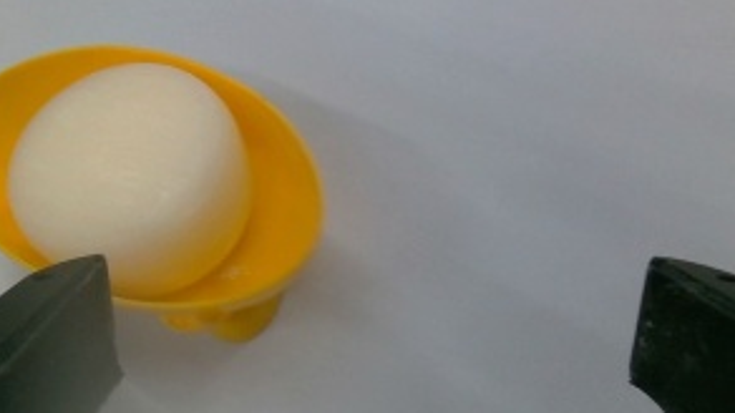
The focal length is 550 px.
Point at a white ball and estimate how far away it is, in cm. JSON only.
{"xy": [127, 182], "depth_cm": 13.8}
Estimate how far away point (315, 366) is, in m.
0.176
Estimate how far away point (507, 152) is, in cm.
19.8
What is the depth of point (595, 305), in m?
0.170
